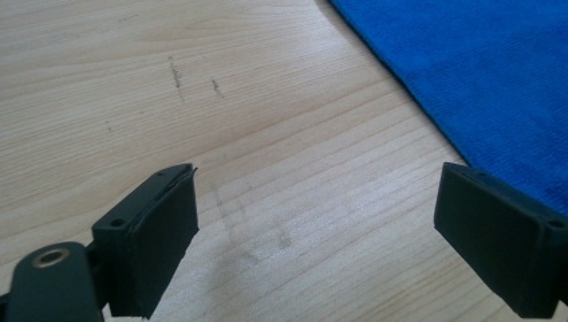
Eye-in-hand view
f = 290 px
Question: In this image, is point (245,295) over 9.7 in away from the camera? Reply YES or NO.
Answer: NO

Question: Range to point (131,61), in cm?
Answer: 18.7 cm

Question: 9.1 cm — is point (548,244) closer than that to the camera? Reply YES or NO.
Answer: YES

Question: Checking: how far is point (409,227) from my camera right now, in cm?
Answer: 13.3 cm

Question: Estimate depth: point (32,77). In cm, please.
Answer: 17.9 cm

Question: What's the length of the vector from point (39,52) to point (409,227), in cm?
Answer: 24.7 cm

